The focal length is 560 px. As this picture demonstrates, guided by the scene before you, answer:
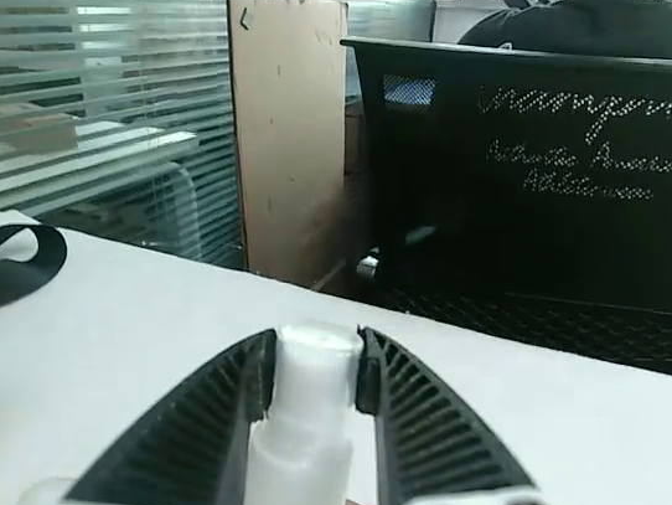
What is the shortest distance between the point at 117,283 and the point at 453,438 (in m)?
0.522

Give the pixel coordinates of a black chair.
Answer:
(533,251)

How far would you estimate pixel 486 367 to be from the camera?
46.2 cm

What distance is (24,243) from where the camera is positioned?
0.614 meters

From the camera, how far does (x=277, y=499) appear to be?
5.32 inches

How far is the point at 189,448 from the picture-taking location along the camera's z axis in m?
0.093

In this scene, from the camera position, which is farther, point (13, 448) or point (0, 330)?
point (0, 330)

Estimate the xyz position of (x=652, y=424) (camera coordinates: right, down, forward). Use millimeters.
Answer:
(231, 126, 402)

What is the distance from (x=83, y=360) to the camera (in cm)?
43.1

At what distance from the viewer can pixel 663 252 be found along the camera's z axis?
62.5 cm

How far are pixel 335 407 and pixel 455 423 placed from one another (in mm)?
41

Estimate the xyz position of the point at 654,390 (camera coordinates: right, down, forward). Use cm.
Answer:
(25.1, 10.9, 43.6)

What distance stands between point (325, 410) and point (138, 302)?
43.4cm

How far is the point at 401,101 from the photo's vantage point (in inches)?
25.74

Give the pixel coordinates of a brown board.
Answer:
(290,139)

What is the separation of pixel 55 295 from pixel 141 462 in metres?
0.497

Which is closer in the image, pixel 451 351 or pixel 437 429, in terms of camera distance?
pixel 437 429

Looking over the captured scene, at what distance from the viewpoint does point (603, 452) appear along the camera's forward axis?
0.376 meters

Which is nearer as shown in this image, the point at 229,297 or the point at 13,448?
the point at 13,448
